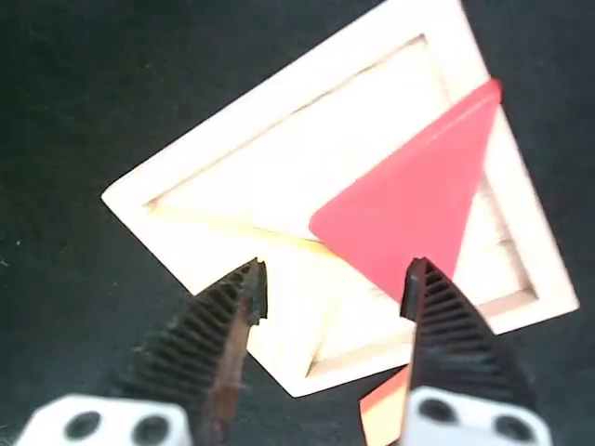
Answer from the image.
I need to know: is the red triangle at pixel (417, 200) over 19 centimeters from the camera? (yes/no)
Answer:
no
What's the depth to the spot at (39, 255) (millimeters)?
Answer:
about 165 millimeters
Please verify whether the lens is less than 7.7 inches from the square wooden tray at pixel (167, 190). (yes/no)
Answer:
yes
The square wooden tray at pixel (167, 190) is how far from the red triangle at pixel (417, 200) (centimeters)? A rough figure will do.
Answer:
about 8 centimeters
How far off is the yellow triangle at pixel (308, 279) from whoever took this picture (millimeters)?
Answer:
about 159 millimeters
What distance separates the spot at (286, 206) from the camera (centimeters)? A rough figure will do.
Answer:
about 14 centimeters
